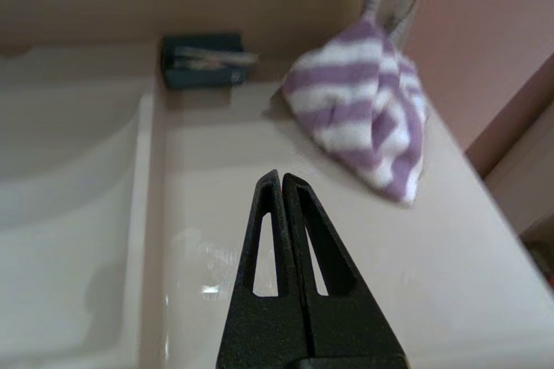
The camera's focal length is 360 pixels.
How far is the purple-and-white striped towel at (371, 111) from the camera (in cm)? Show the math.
Physical size ≈ 17.8 cm
Edges: (318, 49), (421, 168)
Size in pixels = √((421 − 318)² + (168 − 49)²) = 157 px
Depth = focal length × physical size / size in pixels = 360 × 17.8 / 157 = 40.8 cm
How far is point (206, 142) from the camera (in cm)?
44.6
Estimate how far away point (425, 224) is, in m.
0.38
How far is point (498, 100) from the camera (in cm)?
60.0
